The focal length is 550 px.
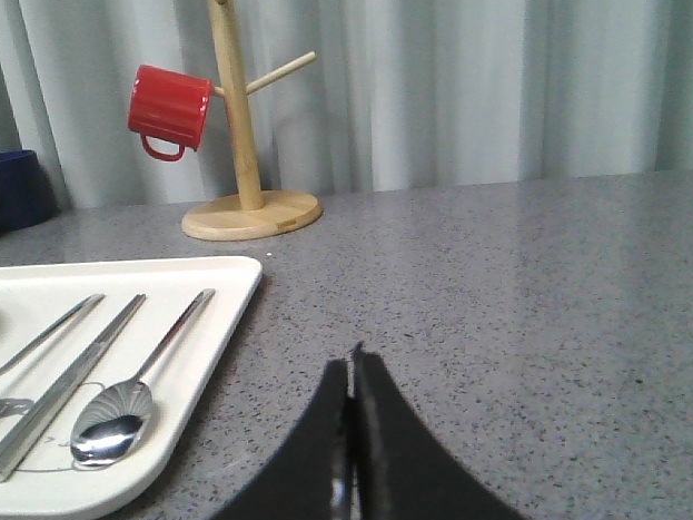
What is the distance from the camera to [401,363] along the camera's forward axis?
31.4 cm

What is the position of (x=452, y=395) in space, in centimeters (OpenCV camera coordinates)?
(5.4, 6.9, 28.3)

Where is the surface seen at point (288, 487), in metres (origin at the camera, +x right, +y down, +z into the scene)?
(-0.007, 0.029, 0.070)

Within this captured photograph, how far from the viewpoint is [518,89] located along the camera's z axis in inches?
24.29

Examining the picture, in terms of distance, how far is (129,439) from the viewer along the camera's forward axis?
26.3cm

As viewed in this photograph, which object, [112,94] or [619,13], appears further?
[112,94]

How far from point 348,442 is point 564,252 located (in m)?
0.402

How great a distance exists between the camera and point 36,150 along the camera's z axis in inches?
26.71

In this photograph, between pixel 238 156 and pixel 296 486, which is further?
pixel 238 156

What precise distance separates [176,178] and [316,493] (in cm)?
66.5

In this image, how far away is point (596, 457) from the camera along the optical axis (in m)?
0.237

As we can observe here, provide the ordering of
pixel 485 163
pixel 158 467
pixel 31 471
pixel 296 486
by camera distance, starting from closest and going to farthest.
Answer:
pixel 296 486 < pixel 158 467 < pixel 31 471 < pixel 485 163

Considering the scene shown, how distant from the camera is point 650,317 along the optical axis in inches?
13.43

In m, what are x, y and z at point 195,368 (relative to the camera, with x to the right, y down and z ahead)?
(-0.089, 0.063, 0.325)

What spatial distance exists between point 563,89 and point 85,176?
58.6 cm

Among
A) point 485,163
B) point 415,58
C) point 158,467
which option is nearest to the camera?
point 158,467

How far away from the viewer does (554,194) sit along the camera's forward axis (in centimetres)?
59.6

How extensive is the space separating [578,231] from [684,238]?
80 millimetres

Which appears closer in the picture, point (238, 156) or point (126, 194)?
point (238, 156)

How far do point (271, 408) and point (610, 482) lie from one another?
0.157 metres

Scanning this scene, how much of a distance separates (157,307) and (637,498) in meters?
0.319

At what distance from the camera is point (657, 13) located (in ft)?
1.900

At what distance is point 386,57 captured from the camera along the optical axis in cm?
60.8
